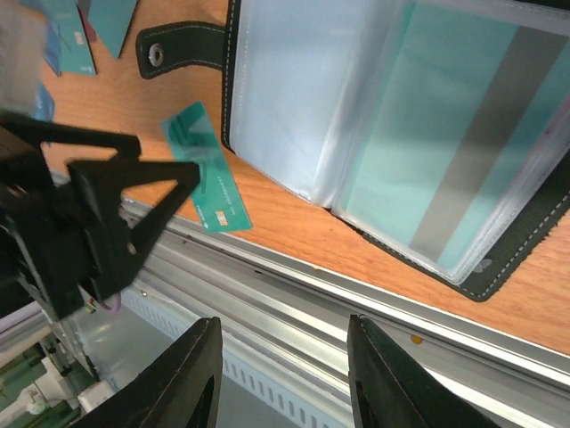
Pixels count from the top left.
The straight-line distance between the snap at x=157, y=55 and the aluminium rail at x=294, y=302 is 17 centimeters.
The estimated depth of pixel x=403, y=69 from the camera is 12 centimeters.
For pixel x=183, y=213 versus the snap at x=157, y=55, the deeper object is pixel x=183, y=213.
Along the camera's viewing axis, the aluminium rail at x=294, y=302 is 24 centimeters out.
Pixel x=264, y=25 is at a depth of 14 centimeters.
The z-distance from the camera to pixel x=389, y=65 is 12 centimeters.
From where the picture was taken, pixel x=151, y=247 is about 19 centimeters away.
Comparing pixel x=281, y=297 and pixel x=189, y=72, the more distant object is pixel x=281, y=297.
